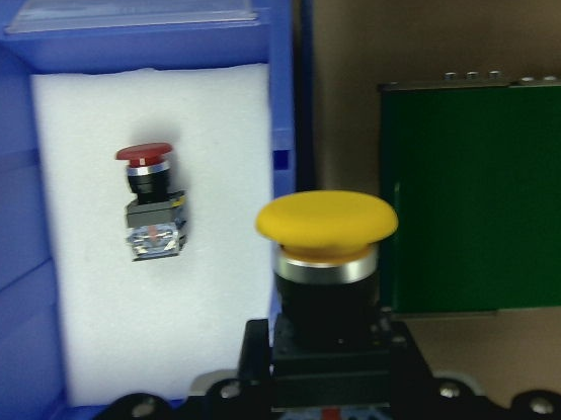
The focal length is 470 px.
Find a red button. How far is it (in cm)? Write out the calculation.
Pixel: (146, 154)
Opposite edges: (117, 158), (170, 151)
Size in pixels = sqrt((170 - 117)**2 + (158 - 151)**2) = 53 px
Physical size ~ 3.5 cm
Distance from the camera = focal length * physical size / size in pixels = 470 * 3.5 / 53 = 31.0 cm
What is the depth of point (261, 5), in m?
0.297
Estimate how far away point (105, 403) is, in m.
0.374
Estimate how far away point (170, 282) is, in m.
0.361
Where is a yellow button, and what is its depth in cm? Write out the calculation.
Pixel: (315, 223)
Opposite edges: (256, 223), (397, 223)
Size in pixels = 397 - 256 = 141 px
Physical size ~ 4.7 cm
Distance from the camera = focal length * physical size / size in pixels = 470 * 4.7 / 141 = 15.7 cm
